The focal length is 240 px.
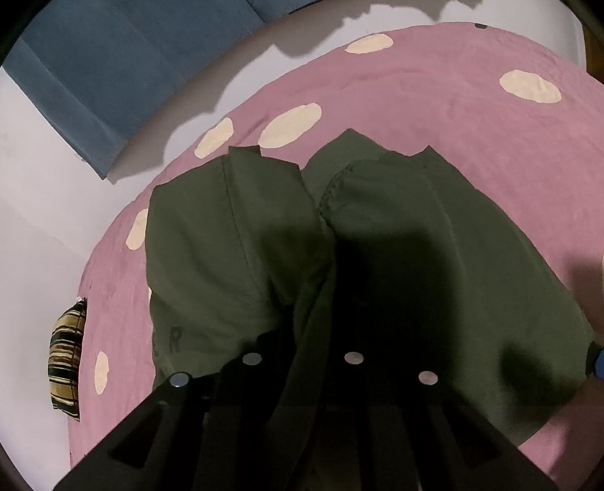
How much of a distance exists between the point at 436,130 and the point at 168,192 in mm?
260

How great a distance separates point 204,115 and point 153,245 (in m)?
0.64

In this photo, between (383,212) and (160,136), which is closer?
(383,212)

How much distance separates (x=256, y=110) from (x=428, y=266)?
1.398ft

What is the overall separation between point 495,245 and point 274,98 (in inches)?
17.02

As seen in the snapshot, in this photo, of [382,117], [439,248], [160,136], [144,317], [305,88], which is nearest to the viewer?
[439,248]

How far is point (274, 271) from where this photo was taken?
12.1 cm

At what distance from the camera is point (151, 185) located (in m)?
0.54

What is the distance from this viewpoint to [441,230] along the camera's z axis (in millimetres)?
112

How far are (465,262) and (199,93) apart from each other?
2.444 feet

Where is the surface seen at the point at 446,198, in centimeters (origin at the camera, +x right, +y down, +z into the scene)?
(8.5, -2.8, 12.2)

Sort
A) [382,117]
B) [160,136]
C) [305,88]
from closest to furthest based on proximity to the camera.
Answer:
[382,117], [305,88], [160,136]

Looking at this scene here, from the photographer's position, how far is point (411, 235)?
11.9cm

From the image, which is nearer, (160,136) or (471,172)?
(471,172)

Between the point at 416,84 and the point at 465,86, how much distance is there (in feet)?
0.23

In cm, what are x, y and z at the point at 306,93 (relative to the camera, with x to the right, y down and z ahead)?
(0.7, -25.8, 34.9)

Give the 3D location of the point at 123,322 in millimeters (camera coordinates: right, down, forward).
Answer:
(-322, 134, 329)

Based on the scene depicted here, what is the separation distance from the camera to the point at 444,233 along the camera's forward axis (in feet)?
0.36

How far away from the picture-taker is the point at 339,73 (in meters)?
0.33

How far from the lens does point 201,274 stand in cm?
12.8

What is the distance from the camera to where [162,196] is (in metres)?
0.16

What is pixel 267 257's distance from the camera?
0.12 metres

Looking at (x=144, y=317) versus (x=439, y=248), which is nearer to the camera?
(x=439, y=248)
